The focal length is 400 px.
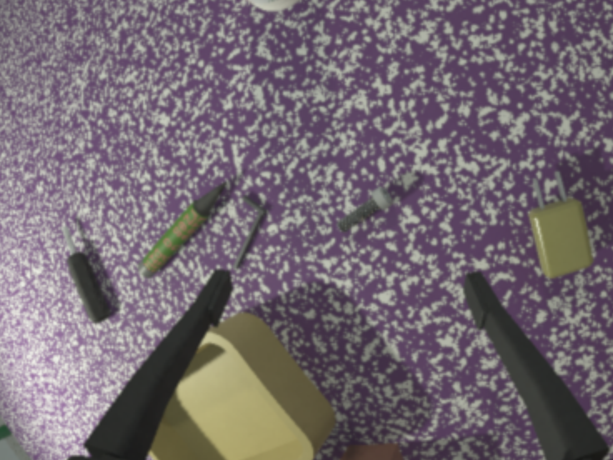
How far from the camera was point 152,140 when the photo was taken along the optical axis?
0.297 meters

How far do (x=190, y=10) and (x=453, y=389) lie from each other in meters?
0.328

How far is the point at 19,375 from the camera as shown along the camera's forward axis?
53.5 cm

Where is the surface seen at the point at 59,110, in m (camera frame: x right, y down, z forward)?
(-0.273, -0.116, 0.359)

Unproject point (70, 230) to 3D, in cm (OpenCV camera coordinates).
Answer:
(-25.0, 1.0, 37.0)

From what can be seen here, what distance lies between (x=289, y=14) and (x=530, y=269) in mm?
218

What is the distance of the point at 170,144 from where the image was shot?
0.947 feet

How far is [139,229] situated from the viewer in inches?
12.51

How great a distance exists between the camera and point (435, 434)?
23.5 cm

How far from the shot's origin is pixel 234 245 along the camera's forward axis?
0.904 feet

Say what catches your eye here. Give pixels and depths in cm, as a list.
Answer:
- hex key (252, 230): 26.2 cm
- bolt (365, 209): 22.1 cm
- plug (560, 234): 16.7 cm
- screwdriver (85, 282): 34.2 cm
- marker (179, 232): 27.7 cm
- tray (234, 414): 30.3 cm

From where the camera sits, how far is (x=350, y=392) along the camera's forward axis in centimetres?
25.6

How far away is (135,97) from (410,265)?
0.255m

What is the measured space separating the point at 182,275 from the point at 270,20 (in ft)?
0.658

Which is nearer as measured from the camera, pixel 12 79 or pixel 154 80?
pixel 154 80

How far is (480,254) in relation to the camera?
0.206 m
